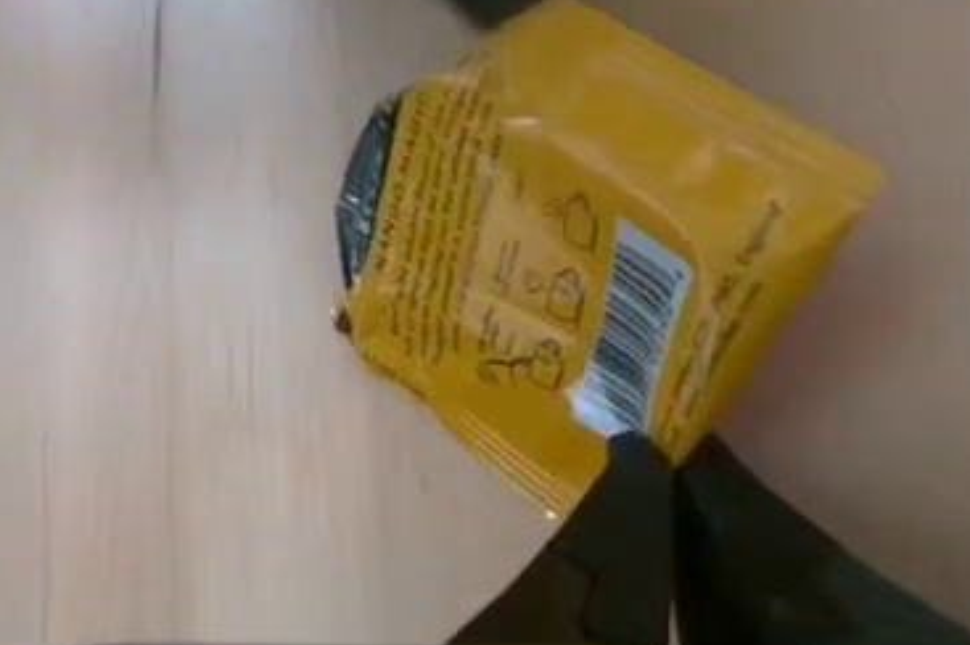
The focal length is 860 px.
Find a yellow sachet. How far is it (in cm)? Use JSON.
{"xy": [598, 212], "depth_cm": 10.2}
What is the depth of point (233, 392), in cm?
15.1
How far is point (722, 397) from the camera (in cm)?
9.9
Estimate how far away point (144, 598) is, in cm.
15.8
